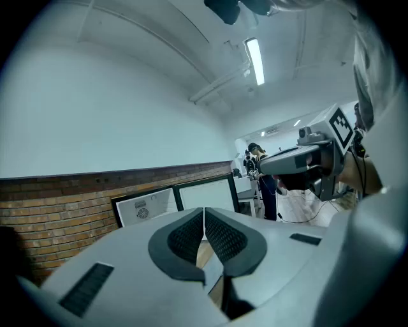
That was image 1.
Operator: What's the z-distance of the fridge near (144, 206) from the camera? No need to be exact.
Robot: It's roughly 0.6 m from the lens.
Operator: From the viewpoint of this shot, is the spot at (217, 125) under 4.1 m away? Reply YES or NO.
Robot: YES
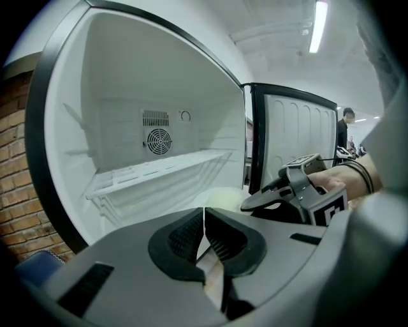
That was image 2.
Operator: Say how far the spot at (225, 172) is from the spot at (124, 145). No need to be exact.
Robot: Around 0.3 m, point to point.
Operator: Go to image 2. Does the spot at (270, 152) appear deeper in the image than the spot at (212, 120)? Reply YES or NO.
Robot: NO
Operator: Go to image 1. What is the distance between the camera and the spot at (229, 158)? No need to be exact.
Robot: About 2.8 m.
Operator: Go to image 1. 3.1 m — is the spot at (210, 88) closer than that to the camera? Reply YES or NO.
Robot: YES
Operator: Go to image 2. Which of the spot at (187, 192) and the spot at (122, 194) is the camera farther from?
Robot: The spot at (187, 192), it's more distant.
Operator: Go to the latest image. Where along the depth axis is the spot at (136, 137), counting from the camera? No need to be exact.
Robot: About 0.2 m from the camera.
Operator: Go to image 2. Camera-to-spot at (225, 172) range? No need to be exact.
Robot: Looks like 0.4 m.
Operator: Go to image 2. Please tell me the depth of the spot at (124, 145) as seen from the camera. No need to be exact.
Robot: Estimated at 0.2 m.
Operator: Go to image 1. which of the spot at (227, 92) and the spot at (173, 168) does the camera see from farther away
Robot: The spot at (227, 92).
